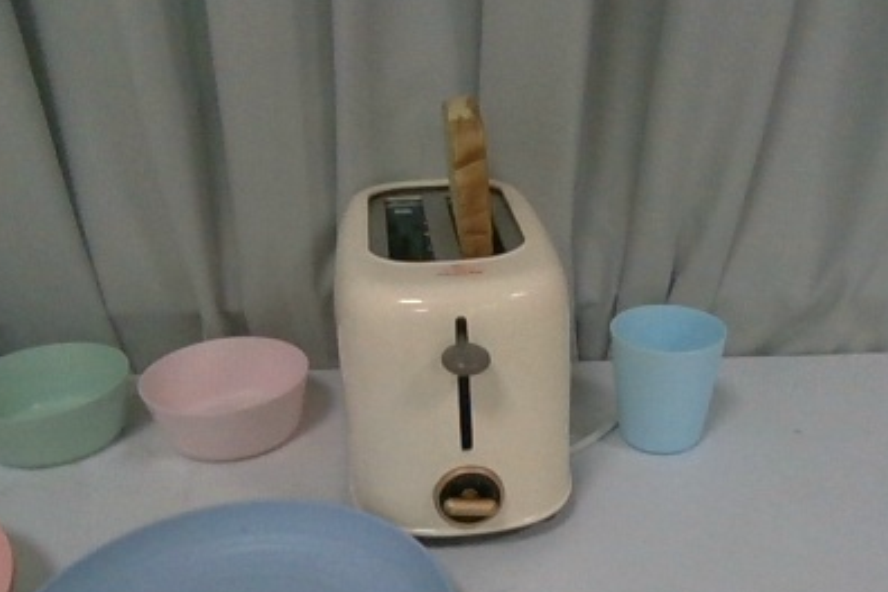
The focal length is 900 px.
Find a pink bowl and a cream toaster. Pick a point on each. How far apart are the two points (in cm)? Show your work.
Pink bowl: pixel (254, 411), depth ≈ 60.0 cm
Cream toaster: pixel (454, 341), depth ≈ 46.3 cm
Difference in the image plane ≈ 14.0 cm
Depth difference = 60.0 − 46.3 = 13.7 cm
Total distance = √(difference in the image plane² + depth difference²) = √(14.0² + 13.7²) = 19.6 cm
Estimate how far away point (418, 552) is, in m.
0.49
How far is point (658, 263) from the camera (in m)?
0.66
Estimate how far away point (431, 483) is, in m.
0.50
